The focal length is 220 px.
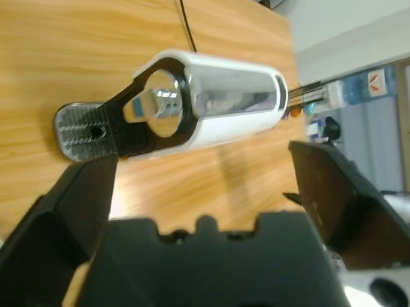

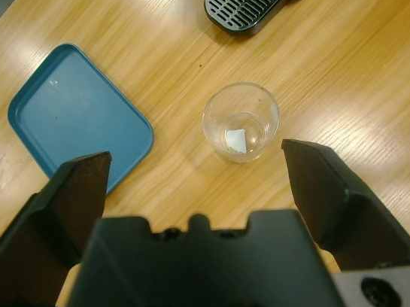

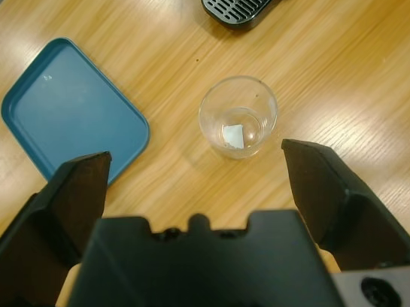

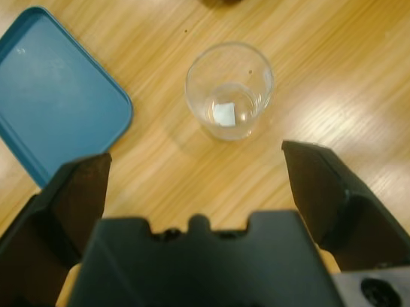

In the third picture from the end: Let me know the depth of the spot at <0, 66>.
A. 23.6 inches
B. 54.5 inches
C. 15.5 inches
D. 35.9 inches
C
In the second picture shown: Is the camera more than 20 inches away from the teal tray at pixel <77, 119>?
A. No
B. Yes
A
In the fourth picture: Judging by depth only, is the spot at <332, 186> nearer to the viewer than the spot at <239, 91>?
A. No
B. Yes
B
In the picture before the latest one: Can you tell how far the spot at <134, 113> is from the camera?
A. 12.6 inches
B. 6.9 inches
A
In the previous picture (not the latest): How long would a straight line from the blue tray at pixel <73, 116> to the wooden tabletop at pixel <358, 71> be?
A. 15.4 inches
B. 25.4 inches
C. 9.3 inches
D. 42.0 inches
A
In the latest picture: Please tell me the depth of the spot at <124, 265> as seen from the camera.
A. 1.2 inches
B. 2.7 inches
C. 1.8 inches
C
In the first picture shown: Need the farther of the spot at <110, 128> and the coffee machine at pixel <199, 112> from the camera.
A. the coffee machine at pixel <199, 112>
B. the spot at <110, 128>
B
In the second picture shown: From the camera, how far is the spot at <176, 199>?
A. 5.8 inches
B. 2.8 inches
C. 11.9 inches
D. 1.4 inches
C
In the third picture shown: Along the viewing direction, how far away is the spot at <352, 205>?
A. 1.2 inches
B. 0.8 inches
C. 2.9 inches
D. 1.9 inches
C
